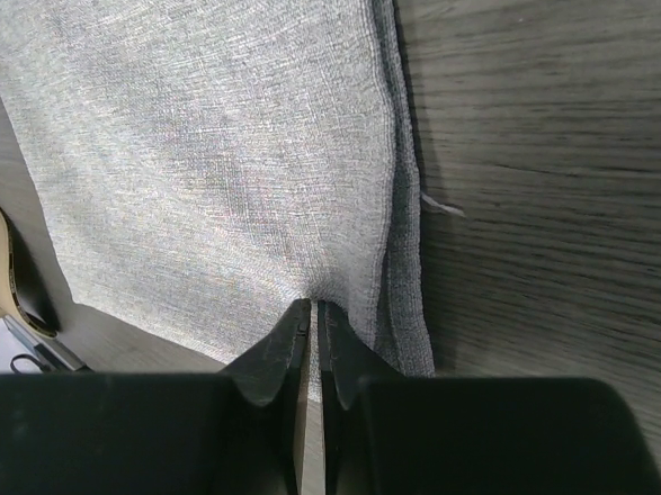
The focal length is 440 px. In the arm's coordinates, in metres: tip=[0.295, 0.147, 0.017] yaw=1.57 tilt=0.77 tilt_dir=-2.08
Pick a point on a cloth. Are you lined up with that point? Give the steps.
Cloth: at (214, 134)
Spot straight below the gripper: (312, 310)
Error right in the picture ≈ -0.042 m
Error up in the picture ≈ 0.052 m
Picture right, in the arm's axes = (cos(yaw), sin(yaw)) = (cos(1.57), sin(1.57)) = (0.001, 1.000)
Picture up, in the arm's axes = (-sin(yaw), cos(yaw)) = (-1.000, 0.001)
Move = error right * picture right + error up * picture up = -0.042 * (0.001, 1.000) + 0.052 * (-1.000, 0.001) = (-0.052, -0.042) m
Target = tip + move = (0.295, 0.147) + (-0.052, -0.042) = (0.243, 0.105) m
Length of the move = sqrt((-0.052)^2 + (-0.042)^2) = 0.067 m
Lined up (within 0.02 m)? 0.067 >= 0.02, so no
